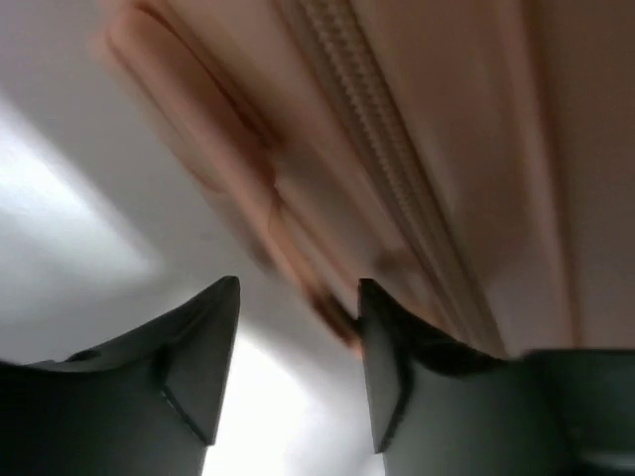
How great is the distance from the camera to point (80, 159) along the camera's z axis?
5.42 inches

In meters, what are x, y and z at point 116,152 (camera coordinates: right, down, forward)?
(-0.072, -0.034, 0.145)

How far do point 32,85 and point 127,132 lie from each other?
1.24 inches

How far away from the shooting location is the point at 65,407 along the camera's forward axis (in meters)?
0.050

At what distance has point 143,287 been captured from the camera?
163 millimetres

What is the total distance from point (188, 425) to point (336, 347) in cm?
17.9

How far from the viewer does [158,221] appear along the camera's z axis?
16.1 cm

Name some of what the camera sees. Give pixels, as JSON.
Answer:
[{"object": "pink handle", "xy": [213, 129]}]

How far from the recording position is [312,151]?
0.149 metres

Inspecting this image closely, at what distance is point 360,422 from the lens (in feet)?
0.990

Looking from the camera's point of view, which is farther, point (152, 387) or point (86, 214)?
point (86, 214)

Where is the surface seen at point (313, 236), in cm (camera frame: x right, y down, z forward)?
(0.1, -0.2, 16.7)

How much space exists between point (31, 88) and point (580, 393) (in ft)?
0.518

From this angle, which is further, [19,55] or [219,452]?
[219,452]

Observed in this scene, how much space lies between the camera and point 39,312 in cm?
14.0

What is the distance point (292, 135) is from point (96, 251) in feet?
0.284

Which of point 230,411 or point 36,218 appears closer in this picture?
point 36,218

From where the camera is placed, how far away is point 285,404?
238mm
